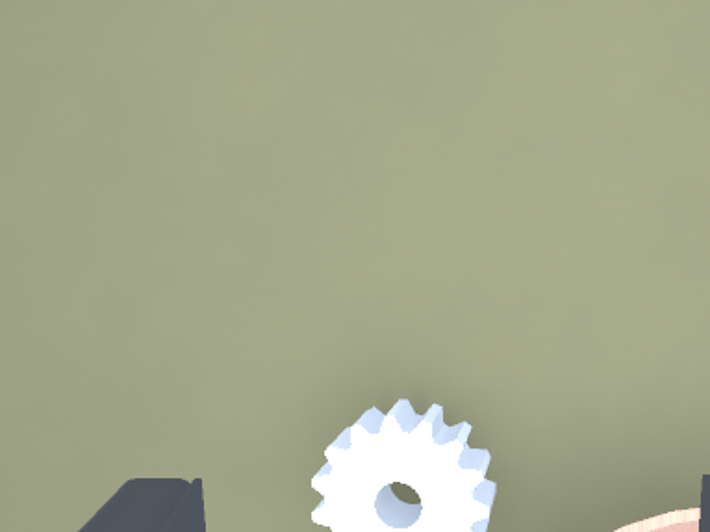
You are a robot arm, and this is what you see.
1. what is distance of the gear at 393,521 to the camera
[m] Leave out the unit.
0.224
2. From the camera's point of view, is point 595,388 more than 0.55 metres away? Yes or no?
No.
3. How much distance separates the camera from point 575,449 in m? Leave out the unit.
0.223
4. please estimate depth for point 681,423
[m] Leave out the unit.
0.214
